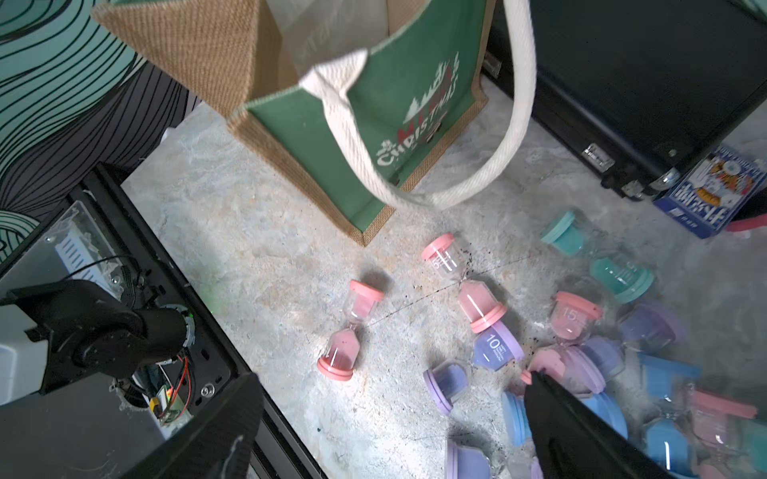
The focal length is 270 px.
(1) How far do I shift left or right to line up with the lone pink hourglass @ x=350, y=331 in m?
Solution: Left: 0.049 m.
(2) How far in front of the tool tip does the lone pink hourglass @ x=350, y=331 sit along the tool axis, ignoring sideways offset in m?
Solution: 0.178 m.
